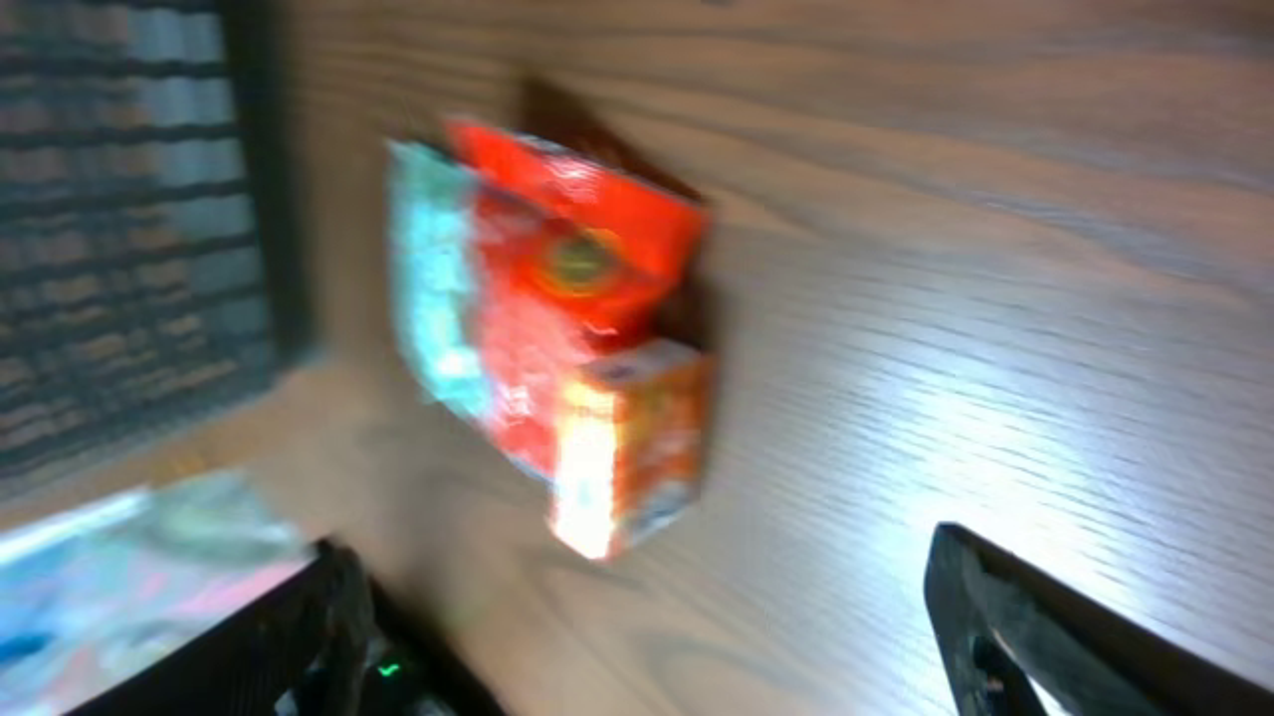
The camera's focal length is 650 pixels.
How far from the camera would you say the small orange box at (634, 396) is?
22 cm
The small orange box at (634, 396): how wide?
6 cm
